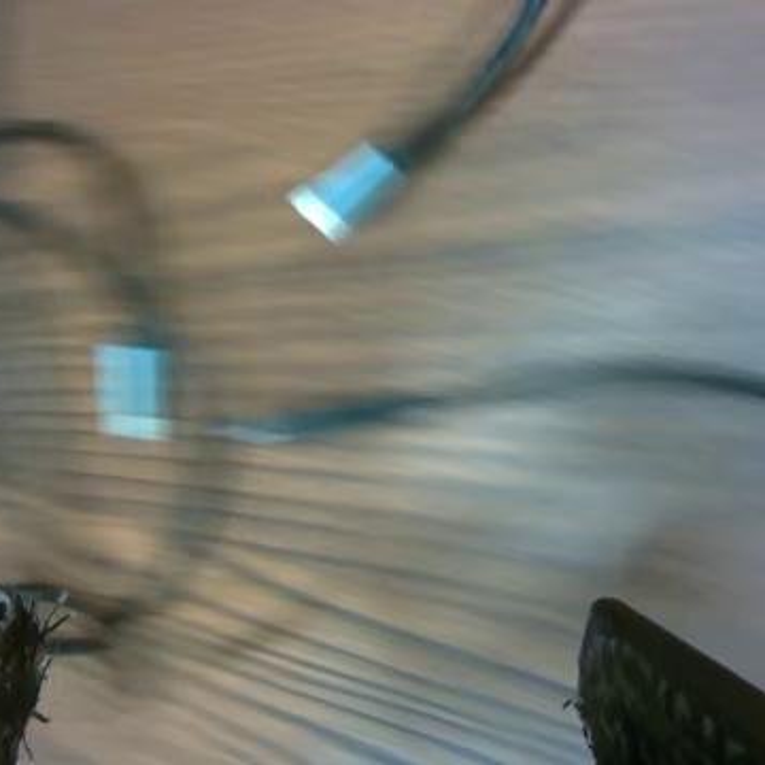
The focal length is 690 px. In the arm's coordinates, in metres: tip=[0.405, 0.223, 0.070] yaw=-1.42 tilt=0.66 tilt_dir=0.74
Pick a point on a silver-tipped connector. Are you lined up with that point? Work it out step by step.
Silver-tipped connector: pixel (341, 198)
Going straight down, the gripper lands at: (448, 558)
Error right in the image ≈ -0.028 m
Error up in the image ≈ 0.093 m
Image right, in the arm's axes = (cos(yaw), sin(yaw)) = (cos(-1.42), sin(-1.42)) = (0.150, -0.989)
Image up, in the arm's axes = (-sin(yaw), cos(yaw)) = (0.989, 0.150)
Move = error right × image right + error up × image up = -0.028 × (0.150, -0.989) + 0.093 × (0.989, 0.150) = (0.088, 0.042) m
New position = tip + move = (0.405, 0.223) + (0.088, 0.042) = (0.493, 0.265) m
Distance to move = √(0.088² + 0.042²) = 0.098 m
Lined up (within 0.02 m)? 0.098 ≥ 0.02, so no
